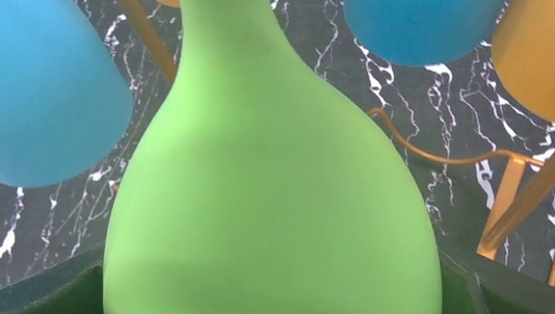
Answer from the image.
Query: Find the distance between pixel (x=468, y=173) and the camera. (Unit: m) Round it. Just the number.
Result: 0.38
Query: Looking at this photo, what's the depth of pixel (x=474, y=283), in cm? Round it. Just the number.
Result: 8
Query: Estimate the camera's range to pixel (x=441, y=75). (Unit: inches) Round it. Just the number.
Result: 17
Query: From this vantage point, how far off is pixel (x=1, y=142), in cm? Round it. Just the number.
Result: 19
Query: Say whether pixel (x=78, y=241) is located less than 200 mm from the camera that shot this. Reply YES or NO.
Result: NO
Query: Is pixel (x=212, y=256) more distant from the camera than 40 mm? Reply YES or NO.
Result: YES
